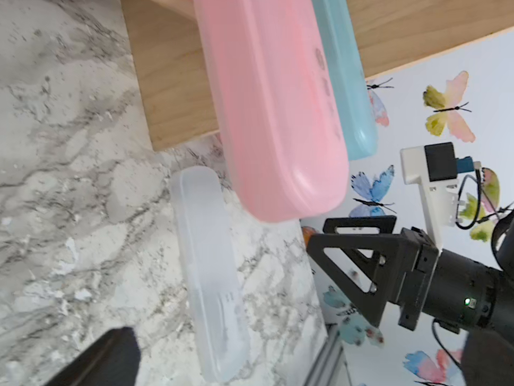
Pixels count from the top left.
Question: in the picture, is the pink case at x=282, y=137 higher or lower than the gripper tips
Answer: The pink case at x=282, y=137 is higher in the picture.

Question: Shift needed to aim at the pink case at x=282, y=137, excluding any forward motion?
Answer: The planar move that aligns the end effector with the pink case at x=282, y=137 is 0.5 cm to the left and 4.4 cm up.

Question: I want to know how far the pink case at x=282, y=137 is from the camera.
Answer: The pink case at x=282, y=137 sits 10.2 cm from the camera.

